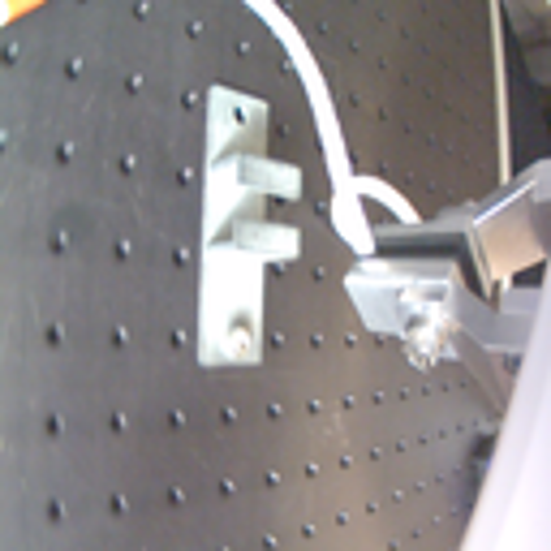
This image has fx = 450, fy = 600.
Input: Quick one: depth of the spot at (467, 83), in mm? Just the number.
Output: 324
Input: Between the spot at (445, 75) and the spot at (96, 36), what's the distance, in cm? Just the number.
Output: 24.7
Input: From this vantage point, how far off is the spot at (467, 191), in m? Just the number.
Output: 0.317
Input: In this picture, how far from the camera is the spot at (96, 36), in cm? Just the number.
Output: 15.7
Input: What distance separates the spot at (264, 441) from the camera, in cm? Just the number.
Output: 20.3
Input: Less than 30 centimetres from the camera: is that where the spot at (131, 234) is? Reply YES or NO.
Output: YES
